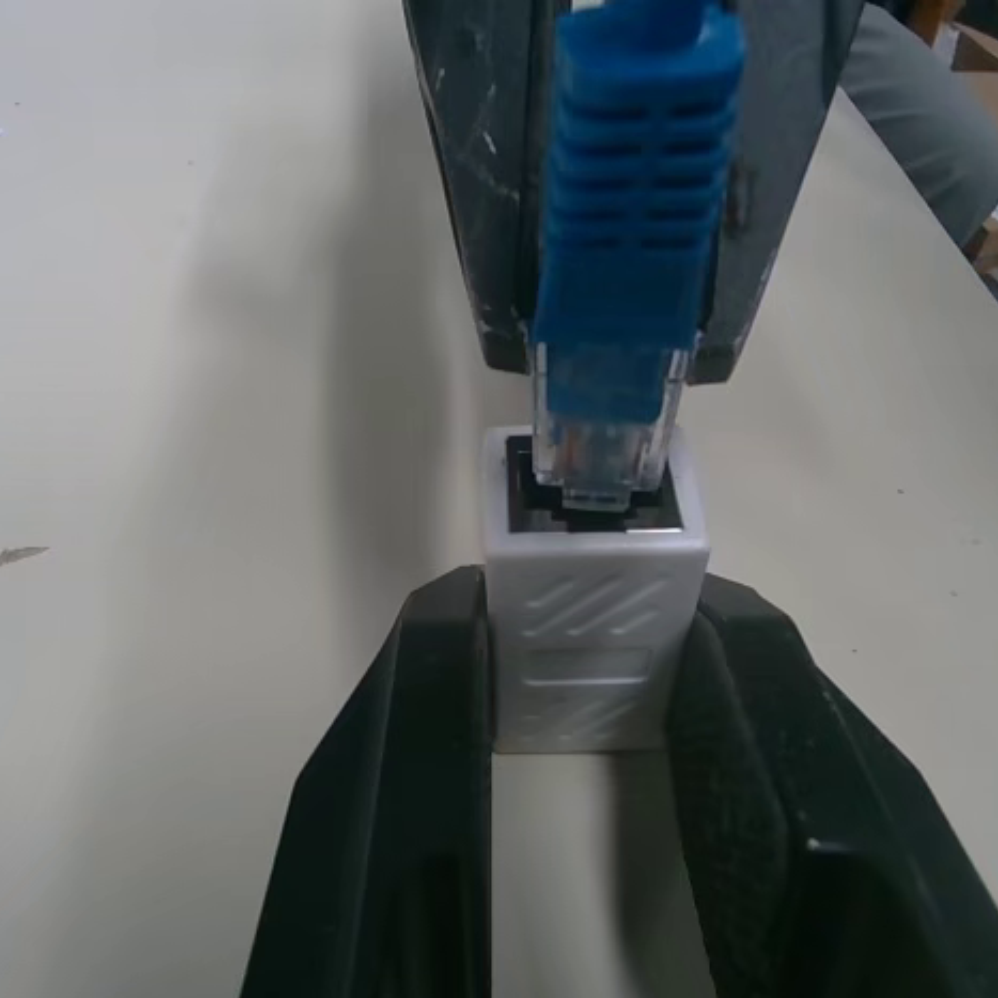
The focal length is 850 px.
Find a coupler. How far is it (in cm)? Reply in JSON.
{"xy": [593, 622], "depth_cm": 8.1}
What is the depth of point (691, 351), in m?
0.068
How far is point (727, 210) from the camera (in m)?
0.065
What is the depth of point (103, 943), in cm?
8.8
